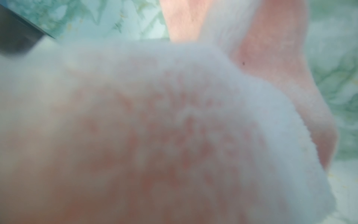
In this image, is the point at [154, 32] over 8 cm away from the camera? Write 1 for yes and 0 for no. 1
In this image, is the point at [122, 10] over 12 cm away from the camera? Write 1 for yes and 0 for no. 1
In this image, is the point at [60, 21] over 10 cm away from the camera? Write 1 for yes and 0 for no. 1
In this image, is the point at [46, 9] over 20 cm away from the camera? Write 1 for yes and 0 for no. 1
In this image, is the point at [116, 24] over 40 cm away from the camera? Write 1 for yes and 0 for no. 0
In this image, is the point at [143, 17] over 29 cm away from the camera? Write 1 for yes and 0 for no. 0
